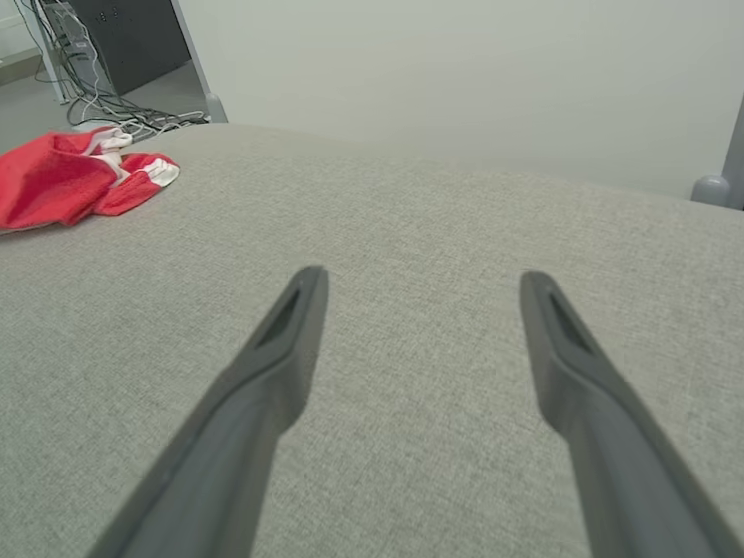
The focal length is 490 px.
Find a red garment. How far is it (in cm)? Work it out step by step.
Position in the image: (60, 180)
Edges: (39, 137), (50, 223)
Size in the image = √((50 - 39)² + (223 - 137)²) = 87 px
Physical size ≈ 7.0 cm
Distance from the camera = focal length · physical size / size in the image = 490 · 7.0 / 87 = 39.4 cm
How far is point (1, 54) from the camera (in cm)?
260.4
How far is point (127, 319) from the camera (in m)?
0.285
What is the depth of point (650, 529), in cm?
5.9
